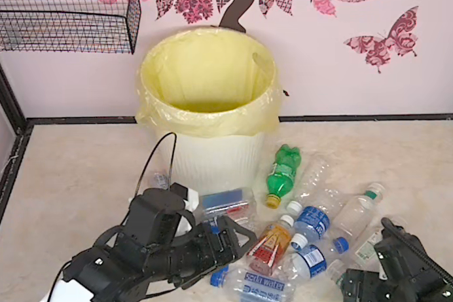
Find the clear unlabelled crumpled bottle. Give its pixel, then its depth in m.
(314, 182), 1.047 m
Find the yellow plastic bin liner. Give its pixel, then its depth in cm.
(197, 82), 107.9 cm
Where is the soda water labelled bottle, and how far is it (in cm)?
(264, 293), 87.4 cm
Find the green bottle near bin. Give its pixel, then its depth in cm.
(286, 160), 109.3 cm
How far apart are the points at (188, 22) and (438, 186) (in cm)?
69.0
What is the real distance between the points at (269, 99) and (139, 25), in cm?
31.6
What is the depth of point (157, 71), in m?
0.98
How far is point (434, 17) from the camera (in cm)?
108.6
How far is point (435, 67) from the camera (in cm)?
118.9
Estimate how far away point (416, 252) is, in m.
0.64
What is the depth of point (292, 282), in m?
0.91
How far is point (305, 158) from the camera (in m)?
1.15
